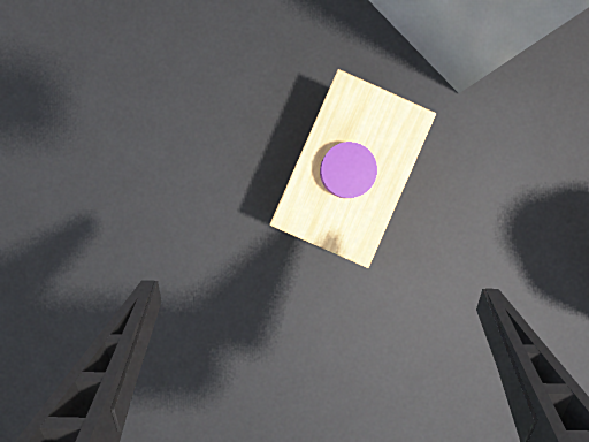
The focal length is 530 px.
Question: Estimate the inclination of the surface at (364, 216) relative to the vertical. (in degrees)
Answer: About 90°.

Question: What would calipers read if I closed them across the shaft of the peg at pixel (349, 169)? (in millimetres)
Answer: About 19 mm.

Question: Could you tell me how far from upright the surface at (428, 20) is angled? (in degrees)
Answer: About 0°.

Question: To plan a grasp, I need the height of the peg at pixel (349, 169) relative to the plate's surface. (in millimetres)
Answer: About 7 mm.

